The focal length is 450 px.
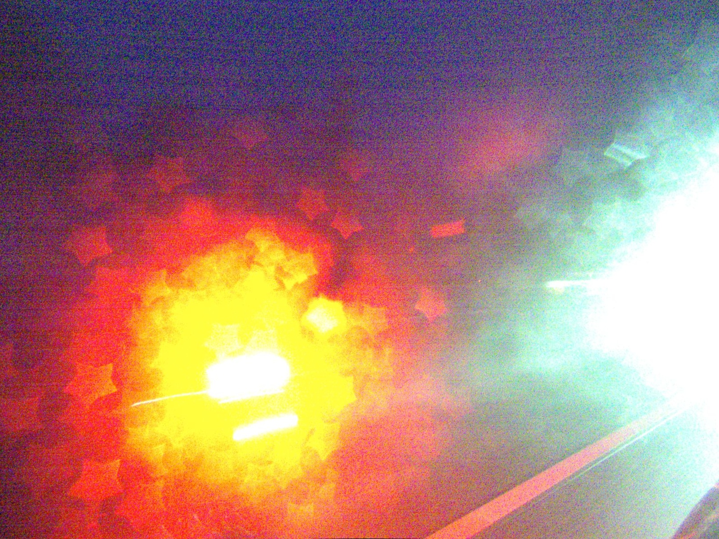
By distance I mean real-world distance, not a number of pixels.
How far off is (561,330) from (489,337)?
222 cm

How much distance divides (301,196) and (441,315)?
66.0 ft

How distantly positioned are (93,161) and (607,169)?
161 ft

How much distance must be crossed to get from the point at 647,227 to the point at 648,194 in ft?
10.4

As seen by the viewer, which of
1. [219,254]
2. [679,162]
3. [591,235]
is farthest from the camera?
[591,235]

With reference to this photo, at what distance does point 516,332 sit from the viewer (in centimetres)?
993

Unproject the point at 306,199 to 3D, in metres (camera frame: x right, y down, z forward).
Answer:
(-3.77, -4.82, 31.91)

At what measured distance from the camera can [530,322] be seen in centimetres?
1167

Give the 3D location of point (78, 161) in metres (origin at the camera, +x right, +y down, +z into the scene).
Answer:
(-13.94, -5.13, 22.39)

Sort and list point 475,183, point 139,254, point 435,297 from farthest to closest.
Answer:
point 435,297 → point 139,254 → point 475,183

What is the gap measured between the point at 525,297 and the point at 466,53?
68.5 ft

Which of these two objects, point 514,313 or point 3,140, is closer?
point 514,313

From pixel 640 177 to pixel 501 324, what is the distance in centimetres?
4286

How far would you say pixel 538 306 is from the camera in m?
16.3

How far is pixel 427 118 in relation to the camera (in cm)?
129

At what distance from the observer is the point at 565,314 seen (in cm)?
1365

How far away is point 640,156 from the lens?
1780 inches

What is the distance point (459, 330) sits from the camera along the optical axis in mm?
10248

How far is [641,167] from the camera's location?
147 ft

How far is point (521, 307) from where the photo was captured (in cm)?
1637

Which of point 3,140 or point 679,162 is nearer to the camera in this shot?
point 3,140

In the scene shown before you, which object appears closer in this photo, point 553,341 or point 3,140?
point 553,341

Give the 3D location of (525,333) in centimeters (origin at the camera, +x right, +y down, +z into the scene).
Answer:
(362, 135, 963)
